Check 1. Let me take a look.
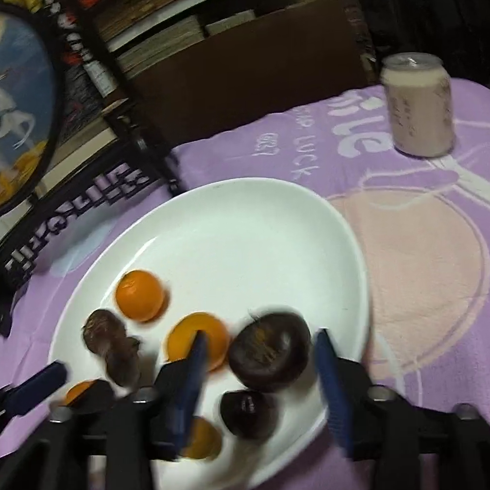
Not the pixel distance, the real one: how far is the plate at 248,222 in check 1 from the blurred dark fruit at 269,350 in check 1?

About 12.8 cm, straight-line.

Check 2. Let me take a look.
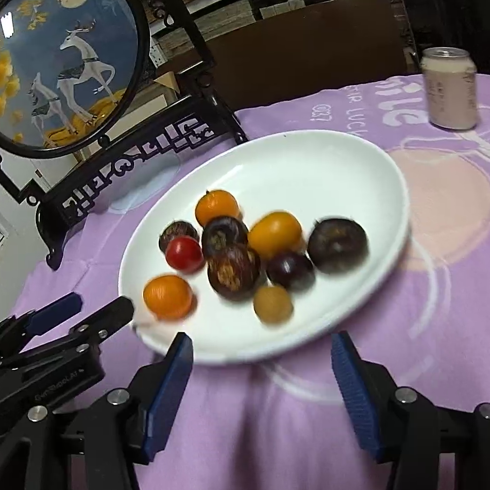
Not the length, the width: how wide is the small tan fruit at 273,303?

2.4 cm

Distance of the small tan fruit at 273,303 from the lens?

About 18.2 cm from the camera.

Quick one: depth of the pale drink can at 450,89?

That's 22.8 cm.

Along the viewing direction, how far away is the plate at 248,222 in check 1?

That's 24.4 cm.

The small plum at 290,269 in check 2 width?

Something like 2.9 cm.

